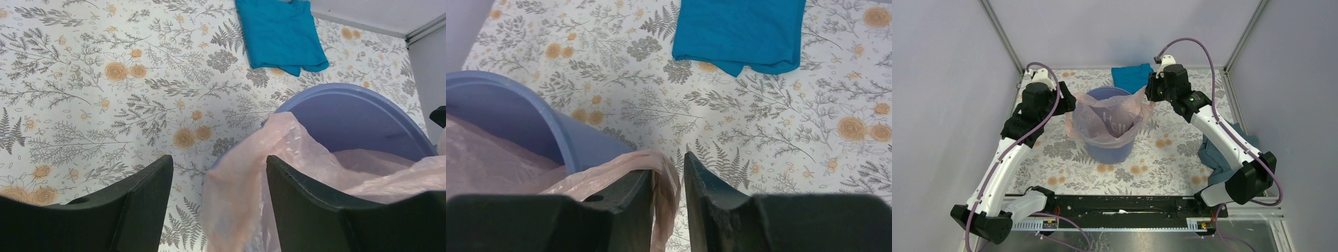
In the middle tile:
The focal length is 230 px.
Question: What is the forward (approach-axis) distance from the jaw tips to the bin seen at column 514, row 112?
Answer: Approximately 0.076m.

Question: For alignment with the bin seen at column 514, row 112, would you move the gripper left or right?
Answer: Left!

